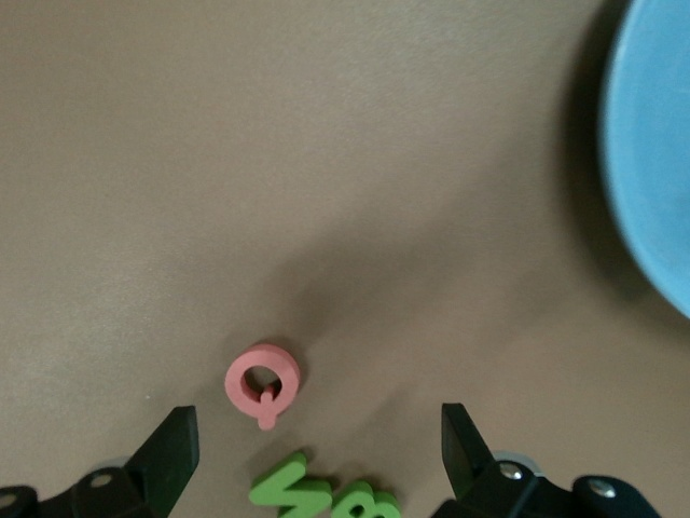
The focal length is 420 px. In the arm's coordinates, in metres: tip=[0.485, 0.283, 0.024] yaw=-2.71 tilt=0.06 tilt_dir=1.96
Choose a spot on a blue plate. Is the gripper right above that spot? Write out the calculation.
Blue plate: at (645, 121)
Spot straight below the gripper: (323, 375)
Error right in the image: about 0.136 m
Error up in the image: about 0.112 m
Image right, in the arm's axes = (cos(yaw), sin(yaw)) = (cos(-2.71), sin(-2.71)) = (-0.908, -0.418)
Image up, in the arm's axes = (-sin(yaw), cos(yaw)) = (0.418, -0.908)
Move = error right * image right + error up * image up = 0.136 * (-0.908, -0.418) + 0.112 * (0.418, -0.908) = (-0.077, -0.159) m
New position = tip + move = (0.485, 0.283) + (-0.077, -0.159) = (0.408, 0.124) m
Distance to move = sqrt((-0.077)^2 + (-0.159)^2) = 0.177 m
Lined up (within 0.02 m)? 0.177 >= 0.02, so no
